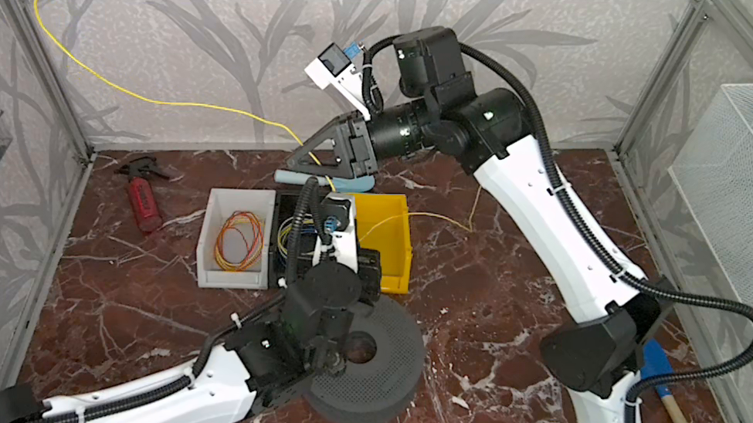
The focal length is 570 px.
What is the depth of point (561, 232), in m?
0.533
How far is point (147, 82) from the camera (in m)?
1.150
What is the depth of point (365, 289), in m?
0.686
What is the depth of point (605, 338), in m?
0.503
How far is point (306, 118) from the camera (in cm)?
122.4
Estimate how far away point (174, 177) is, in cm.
119.1
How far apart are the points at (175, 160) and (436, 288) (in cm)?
60.9
